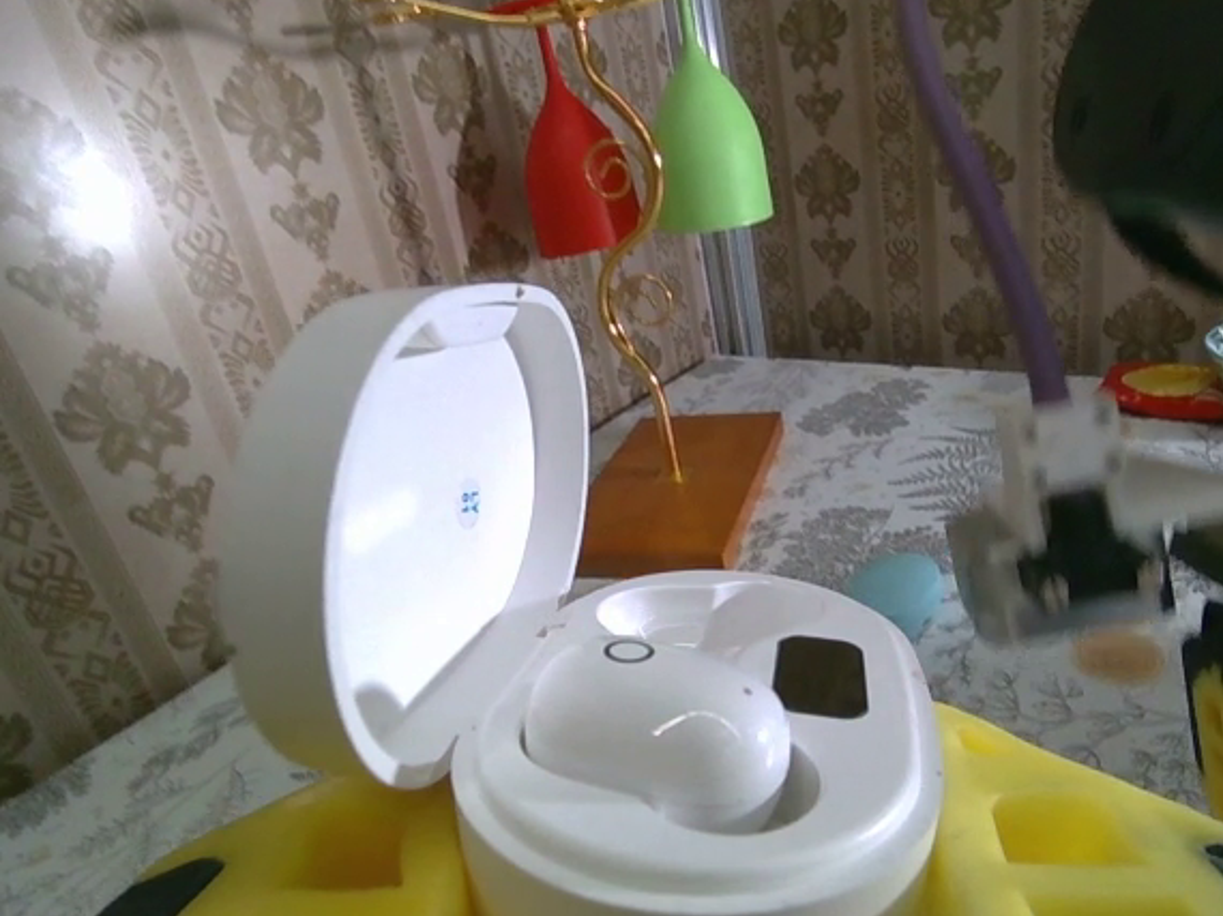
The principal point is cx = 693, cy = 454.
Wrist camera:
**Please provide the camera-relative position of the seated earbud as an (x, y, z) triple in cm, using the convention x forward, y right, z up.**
[6.1, -0.3, -2.0]

